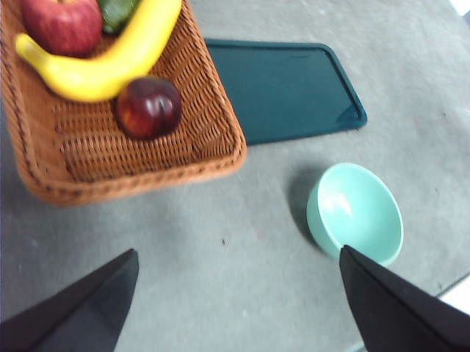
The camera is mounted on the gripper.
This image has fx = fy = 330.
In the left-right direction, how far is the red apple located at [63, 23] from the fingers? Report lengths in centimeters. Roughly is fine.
left: 16 cm

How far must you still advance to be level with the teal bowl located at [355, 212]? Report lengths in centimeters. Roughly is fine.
30 cm

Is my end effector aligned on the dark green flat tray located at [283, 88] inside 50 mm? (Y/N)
N

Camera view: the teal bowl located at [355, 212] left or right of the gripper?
right

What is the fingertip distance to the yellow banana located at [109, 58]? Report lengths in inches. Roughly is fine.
11 in

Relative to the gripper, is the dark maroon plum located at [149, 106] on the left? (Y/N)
Y

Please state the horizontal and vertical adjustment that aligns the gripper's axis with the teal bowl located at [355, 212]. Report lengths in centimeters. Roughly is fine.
right: 15 cm and down: 13 cm

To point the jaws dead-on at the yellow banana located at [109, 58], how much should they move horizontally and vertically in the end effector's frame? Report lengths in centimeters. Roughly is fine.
left: 13 cm and up: 6 cm

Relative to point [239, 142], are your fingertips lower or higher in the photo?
lower

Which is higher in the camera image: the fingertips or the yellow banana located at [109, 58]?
the yellow banana located at [109, 58]

